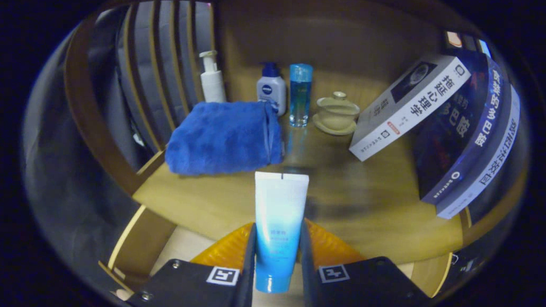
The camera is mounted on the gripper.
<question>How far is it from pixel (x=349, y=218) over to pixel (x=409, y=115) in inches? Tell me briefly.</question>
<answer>approx 8.5in</answer>
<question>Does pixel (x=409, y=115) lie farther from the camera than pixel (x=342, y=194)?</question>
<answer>no</answer>
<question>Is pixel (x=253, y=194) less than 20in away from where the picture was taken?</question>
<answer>yes</answer>
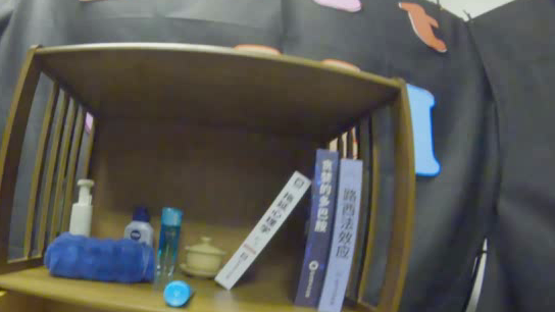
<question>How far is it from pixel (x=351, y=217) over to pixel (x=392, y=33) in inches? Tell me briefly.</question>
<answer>approx 33.8in</answer>
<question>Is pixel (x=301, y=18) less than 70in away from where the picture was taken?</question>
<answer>yes</answer>
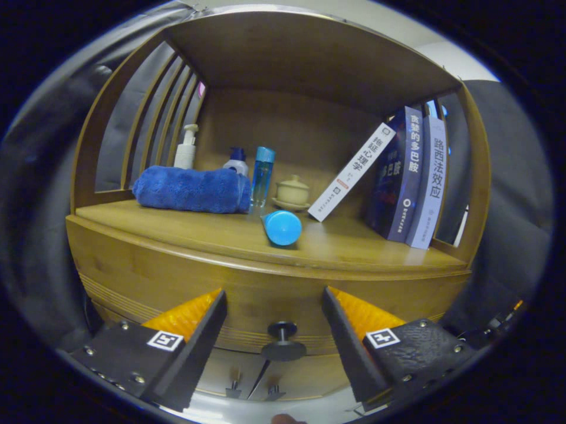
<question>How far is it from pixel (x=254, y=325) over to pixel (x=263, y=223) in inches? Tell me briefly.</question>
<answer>approx 5.7in</answer>
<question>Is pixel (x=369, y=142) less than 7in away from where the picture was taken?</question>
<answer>no</answer>
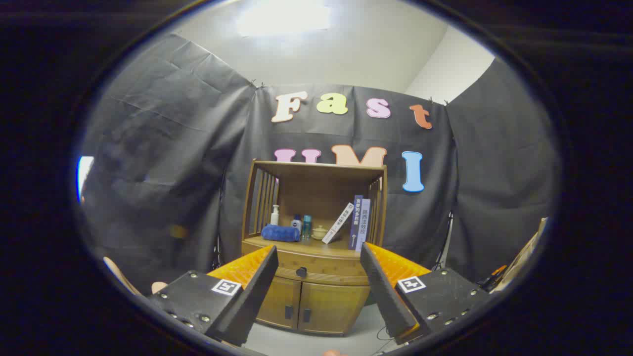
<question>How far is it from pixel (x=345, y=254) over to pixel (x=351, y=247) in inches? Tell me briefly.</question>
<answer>approx 3.1in</answer>
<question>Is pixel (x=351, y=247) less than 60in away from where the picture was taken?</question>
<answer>yes</answer>
